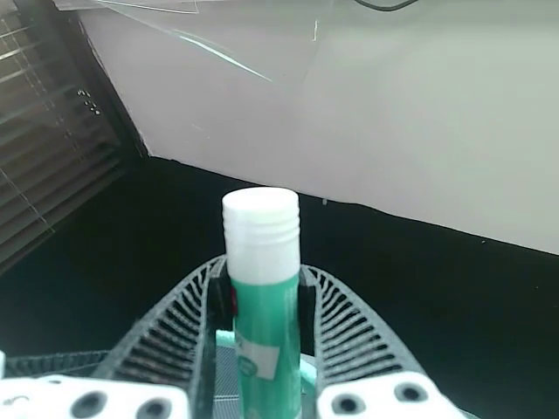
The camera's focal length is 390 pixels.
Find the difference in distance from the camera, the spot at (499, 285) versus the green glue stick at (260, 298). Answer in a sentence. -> The difference in camera distance, the spot at (499, 285) minus the green glue stick at (260, 298), is 24.0 centimeters.
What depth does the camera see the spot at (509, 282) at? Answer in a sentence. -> Relative to the camera, the spot at (509, 282) sits at a depth of 35.9 centimeters.
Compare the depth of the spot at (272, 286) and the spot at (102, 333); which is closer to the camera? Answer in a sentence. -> Of the spot at (272, 286) and the spot at (102, 333), the shallower in depth is the spot at (272, 286).
